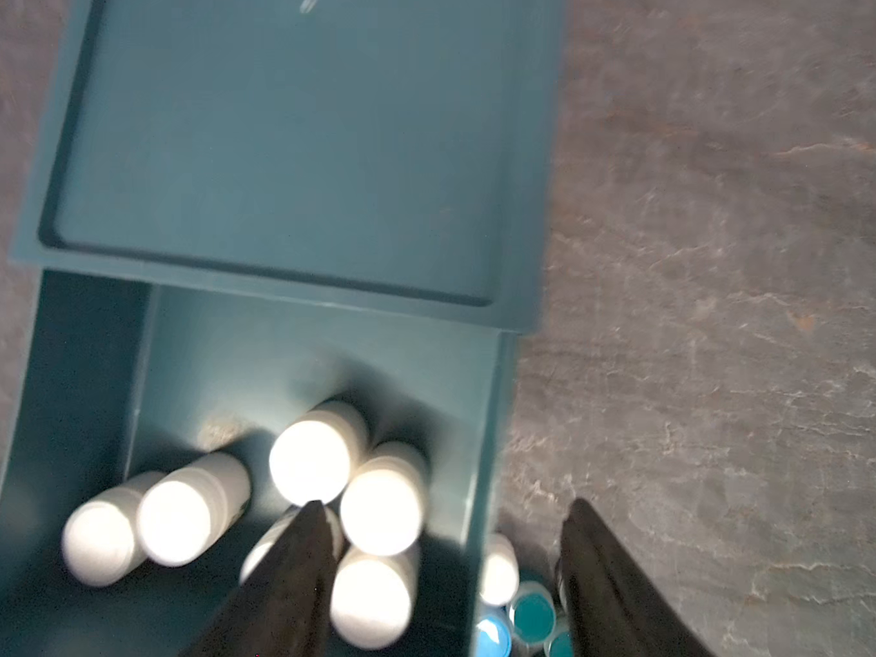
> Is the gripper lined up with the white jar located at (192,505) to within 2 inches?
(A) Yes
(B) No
(B) No
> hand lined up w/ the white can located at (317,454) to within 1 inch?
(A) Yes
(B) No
(B) No
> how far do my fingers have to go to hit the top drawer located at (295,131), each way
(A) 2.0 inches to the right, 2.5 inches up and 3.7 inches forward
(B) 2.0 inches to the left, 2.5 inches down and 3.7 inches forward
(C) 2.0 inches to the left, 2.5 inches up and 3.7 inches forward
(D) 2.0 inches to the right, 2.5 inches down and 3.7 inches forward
(C) 2.0 inches to the left, 2.5 inches up and 3.7 inches forward
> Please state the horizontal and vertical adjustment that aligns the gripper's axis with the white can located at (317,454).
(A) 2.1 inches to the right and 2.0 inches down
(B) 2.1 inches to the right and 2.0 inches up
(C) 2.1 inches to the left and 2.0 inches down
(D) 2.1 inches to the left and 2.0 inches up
(C) 2.1 inches to the left and 2.0 inches down
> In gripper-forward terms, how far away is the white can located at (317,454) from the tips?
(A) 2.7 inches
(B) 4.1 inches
(A) 2.7 inches
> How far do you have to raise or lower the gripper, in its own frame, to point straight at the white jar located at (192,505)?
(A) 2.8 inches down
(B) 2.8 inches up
(A) 2.8 inches down
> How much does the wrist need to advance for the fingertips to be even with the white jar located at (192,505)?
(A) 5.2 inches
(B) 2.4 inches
(B) 2.4 inches
